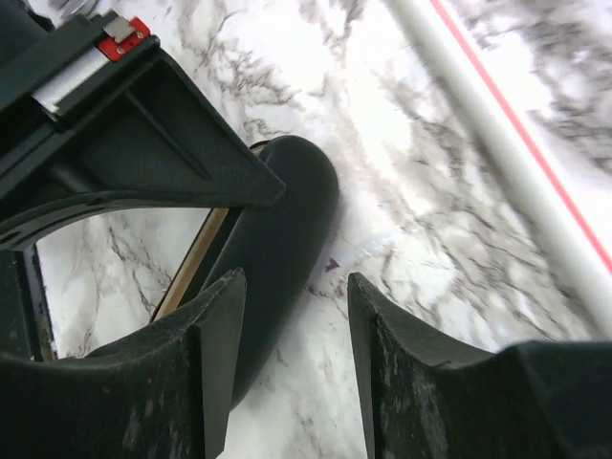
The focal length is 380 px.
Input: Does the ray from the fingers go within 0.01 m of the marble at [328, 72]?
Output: no
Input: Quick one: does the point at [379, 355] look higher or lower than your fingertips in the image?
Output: lower
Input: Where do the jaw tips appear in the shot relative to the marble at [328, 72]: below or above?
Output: below
